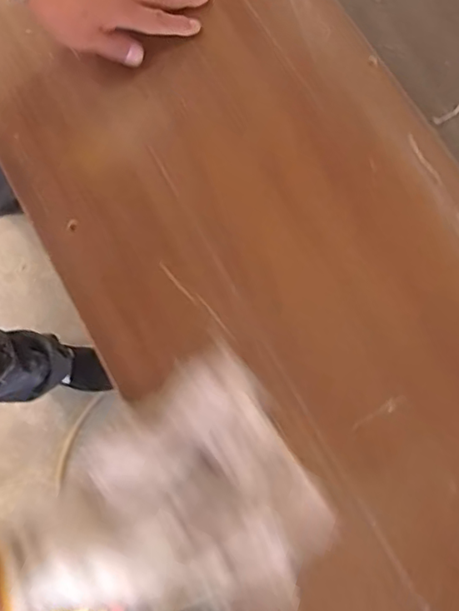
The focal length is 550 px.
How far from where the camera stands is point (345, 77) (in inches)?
20.67

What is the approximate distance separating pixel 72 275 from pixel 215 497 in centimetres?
22.6

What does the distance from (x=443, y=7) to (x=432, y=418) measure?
0.488 metres

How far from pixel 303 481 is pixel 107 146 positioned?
0.345 meters

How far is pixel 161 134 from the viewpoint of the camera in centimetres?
51.9

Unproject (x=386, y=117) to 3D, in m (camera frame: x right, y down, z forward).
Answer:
(0.155, -0.188, 0.523)

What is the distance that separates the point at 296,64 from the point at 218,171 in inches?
5.47

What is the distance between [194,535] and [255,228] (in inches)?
10.19

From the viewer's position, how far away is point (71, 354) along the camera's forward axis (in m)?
1.148

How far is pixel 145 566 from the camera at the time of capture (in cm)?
45.7

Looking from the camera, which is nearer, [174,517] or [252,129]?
[174,517]

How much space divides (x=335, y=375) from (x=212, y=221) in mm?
176

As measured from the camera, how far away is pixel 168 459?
45.8 centimetres

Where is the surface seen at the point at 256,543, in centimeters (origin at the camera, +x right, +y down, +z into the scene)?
(2.1, 17.9, 47.3)

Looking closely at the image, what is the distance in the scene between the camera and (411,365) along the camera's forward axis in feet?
1.653

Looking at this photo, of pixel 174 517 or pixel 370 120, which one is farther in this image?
pixel 370 120

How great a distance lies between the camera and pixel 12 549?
44.9 centimetres

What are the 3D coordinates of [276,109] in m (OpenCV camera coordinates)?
(0.047, -0.197, 0.524)

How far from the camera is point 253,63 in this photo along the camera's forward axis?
0.526 meters

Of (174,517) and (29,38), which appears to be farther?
(29,38)

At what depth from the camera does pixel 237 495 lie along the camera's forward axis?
47.1 centimetres
